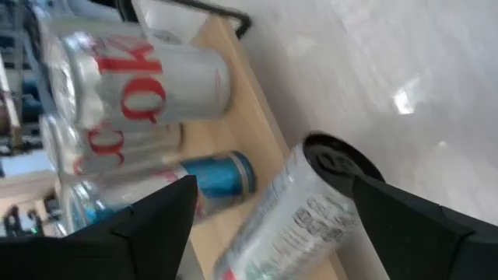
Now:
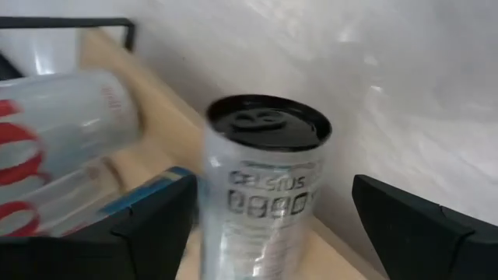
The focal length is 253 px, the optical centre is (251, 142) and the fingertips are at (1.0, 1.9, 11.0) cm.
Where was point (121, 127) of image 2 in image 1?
[214, 105]
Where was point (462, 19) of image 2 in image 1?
out of view
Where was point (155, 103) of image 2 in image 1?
[245, 97]
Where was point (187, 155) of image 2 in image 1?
[248, 146]
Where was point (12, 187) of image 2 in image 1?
[130, 121]
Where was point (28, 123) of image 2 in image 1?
[163, 84]
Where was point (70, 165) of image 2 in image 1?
[171, 122]
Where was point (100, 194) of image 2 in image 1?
[161, 142]
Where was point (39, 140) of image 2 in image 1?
[165, 99]
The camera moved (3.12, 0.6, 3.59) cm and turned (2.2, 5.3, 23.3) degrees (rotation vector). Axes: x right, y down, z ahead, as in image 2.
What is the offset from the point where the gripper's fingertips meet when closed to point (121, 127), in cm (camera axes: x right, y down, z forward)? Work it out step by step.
Match in image 1: (214, 105)
Lens distortion: small
Corrected for the turn = (214, 105) rotated by (-2.2, -5.3, -23.3) degrees = (181, 137)
Shift in x = 181 - 121 = 60 px
Pixels from centre = 181 - 251 = -70 px
Depth = (focal length · move right - pixels from centre · move ahead) / shift = (253 · 3.12 - (-70) · 3.59) / 60 = (789.36 - (-251.3)) / 60 = 1040.66 / 60 = 17.3 cm
Right of the camera = (x - centre x) · depth / focal length = (121 - 251) · 17.3 / 253 = -8.9 cm
Down from the camera = (y - centre y) · depth / focal length = (127 - 142) · 17.3 / 253 = -1.0 cm
From the fingertips = (right, down, depth) - fingertips = (-8.9, -1.0, 17.3) - (1.0, 1.9, 11.0) = (-9.9, -2.9, 6.3) cm
Would closing now pinch that exact spot? no
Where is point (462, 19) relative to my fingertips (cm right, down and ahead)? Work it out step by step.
Match in image 1: out of view, so can't triangulate
Depth ≈ 11.0 cm
Right of the camera = (x - centre x) · depth / focal length = (462 - 251) · 11.0 / 253 = 9.2 cm
Down from the camera = (y - centre y) · depth / focal length = (19 - 142) · 11.0 / 253 = -5.3 cm
From the fingertips = (right, down, depth) - fingertips = (9.2, -5.3, 11.0) - (1.0, 1.9, 11.0) = (8.2, -7.2, 0.0) cm
Would closing now pinch that exact spot? no
